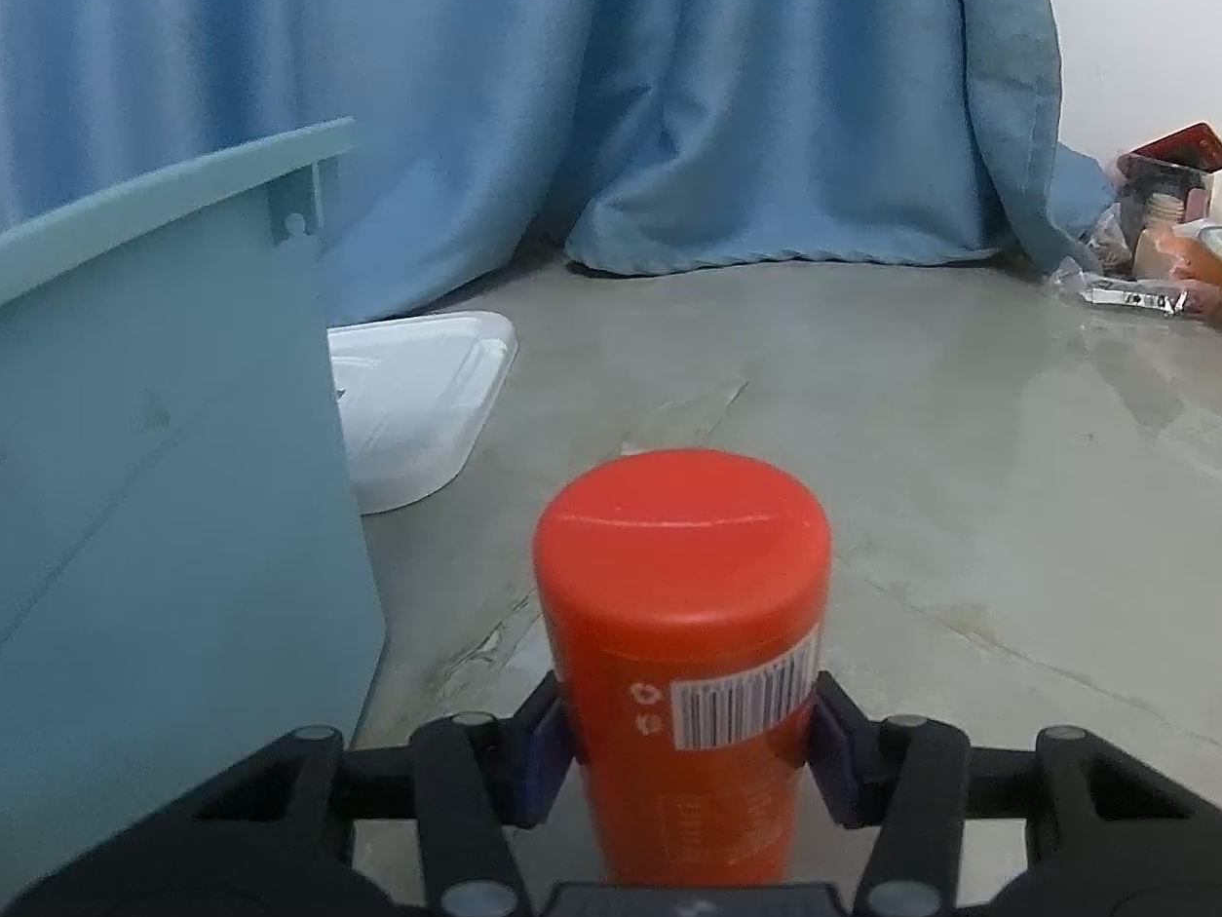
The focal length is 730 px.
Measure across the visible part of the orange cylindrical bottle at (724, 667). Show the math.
Actual size ≈ 3.9 cm
Edges: (555, 667), (818, 667)
Apparent size = 818 - 555 = 263 px
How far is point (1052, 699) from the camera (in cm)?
21.3
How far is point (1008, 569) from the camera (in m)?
0.270
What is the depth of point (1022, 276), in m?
0.619
